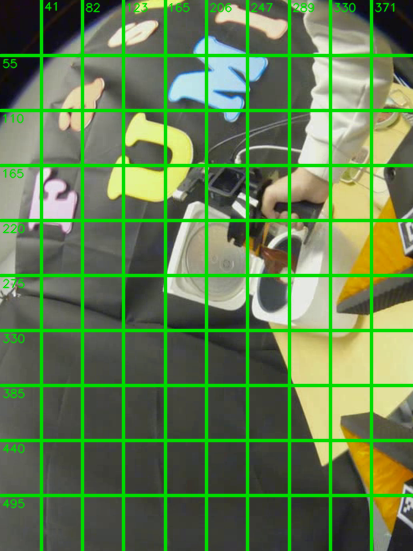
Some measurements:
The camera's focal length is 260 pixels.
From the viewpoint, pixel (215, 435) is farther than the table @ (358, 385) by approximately 0.353m.
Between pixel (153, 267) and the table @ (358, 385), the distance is 0.982m.
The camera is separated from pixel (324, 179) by 0.338m.
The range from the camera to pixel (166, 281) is 0.647m.
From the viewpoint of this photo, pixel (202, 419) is 0.824m away.
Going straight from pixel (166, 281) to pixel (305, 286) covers 0.380m.
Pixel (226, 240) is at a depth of 0.722m.
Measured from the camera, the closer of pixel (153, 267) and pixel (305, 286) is pixel (305, 286).
